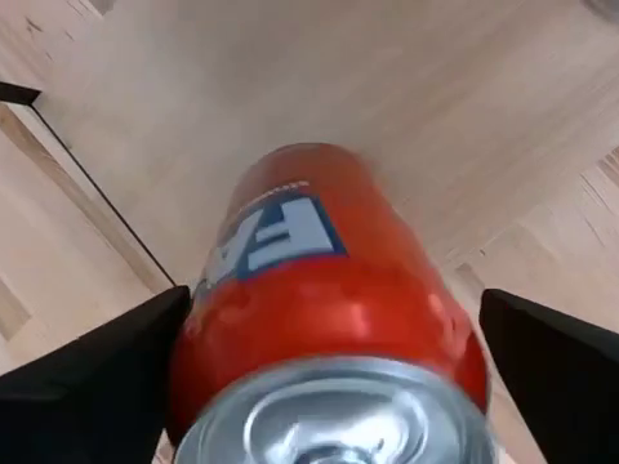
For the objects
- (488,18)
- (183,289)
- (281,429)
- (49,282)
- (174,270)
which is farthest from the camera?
(49,282)

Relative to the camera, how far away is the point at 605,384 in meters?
0.068

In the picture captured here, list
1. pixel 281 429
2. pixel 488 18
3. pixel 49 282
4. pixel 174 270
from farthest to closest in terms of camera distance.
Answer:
pixel 49 282 → pixel 174 270 → pixel 488 18 → pixel 281 429

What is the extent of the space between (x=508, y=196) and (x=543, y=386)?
106mm

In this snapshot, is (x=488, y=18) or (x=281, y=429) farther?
(x=488, y=18)

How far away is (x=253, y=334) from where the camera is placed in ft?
0.230

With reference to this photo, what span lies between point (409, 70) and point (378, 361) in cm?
14.3

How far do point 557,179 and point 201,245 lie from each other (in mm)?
158

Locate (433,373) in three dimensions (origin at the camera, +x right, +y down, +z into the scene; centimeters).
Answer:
(2.0, 2.3, 6.8)

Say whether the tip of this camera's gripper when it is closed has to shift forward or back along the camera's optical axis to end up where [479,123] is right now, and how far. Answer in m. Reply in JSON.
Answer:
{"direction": "forward", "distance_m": 0.061}

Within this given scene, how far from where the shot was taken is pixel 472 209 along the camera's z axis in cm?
17.5

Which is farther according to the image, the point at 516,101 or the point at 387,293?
the point at 516,101

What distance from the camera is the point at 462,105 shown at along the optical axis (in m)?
0.171

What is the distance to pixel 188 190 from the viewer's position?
20.0 centimetres

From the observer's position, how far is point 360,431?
0.069m

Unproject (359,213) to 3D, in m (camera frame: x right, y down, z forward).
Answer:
(0.012, -0.004, 0.100)

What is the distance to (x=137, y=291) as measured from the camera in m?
0.264

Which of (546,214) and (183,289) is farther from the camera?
(546,214)

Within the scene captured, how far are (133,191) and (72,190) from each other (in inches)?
3.46

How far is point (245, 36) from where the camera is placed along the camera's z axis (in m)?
0.186

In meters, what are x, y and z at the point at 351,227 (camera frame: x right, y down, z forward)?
(0.009, -0.001, 0.091)

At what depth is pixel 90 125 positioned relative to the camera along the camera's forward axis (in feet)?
0.676

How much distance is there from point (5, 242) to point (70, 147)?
0.403 feet

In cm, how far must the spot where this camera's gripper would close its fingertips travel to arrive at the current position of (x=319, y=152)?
7.4

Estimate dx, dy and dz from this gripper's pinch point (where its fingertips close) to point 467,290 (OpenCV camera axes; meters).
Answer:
(0.074, 0.013, 0.114)

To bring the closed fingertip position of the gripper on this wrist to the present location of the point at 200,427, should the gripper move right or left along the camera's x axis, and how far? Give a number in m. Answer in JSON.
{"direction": "left", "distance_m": 0.027}

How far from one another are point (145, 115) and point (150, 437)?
159 mm
